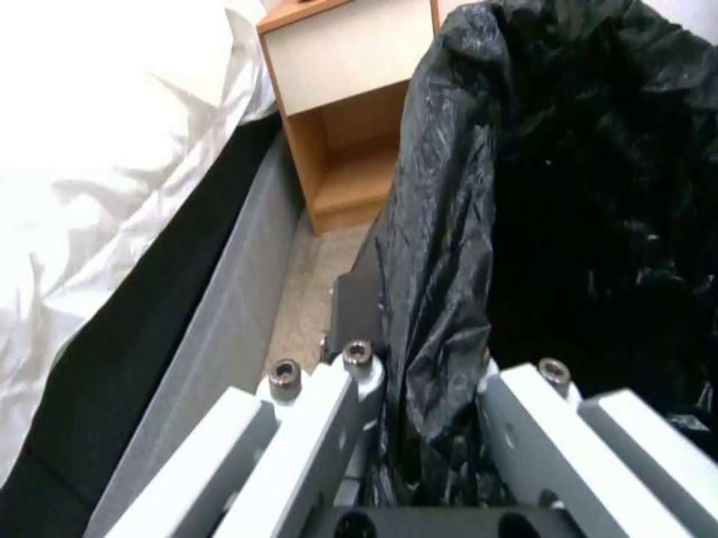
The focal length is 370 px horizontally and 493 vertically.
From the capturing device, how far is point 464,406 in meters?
0.089

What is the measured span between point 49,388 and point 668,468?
53.8 centimetres

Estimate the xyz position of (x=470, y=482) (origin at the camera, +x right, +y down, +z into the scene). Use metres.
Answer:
(0.028, 0.040, 0.090)

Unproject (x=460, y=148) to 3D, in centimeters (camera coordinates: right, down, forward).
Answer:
(3.0, -2.6, 10.7)

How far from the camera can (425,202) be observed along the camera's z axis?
10.3 centimetres

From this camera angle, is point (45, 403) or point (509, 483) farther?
point (45, 403)

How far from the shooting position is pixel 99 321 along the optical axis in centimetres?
47.5

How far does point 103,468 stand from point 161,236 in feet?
0.879

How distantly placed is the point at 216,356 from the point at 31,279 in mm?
318

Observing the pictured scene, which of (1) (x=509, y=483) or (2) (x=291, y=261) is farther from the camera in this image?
(2) (x=291, y=261)

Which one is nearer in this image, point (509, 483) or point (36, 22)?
point (509, 483)

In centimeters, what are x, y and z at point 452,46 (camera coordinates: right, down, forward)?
(3.0, -5.1, 11.3)

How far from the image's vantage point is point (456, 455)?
89mm

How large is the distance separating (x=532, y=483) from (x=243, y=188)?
86.6 centimetres

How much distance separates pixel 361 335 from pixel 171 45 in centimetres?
57.6

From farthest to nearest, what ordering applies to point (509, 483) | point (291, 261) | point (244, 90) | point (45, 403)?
point (291, 261) → point (244, 90) → point (45, 403) → point (509, 483)

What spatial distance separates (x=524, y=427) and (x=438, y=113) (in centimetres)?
7.0

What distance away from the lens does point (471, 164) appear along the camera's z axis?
109mm

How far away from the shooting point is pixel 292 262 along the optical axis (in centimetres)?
100.8

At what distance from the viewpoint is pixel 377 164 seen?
1.099 metres

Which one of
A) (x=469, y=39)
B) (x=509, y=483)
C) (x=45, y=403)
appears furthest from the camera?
(x=45, y=403)

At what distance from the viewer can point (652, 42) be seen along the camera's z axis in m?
0.135

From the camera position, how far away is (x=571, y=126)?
0.509 ft
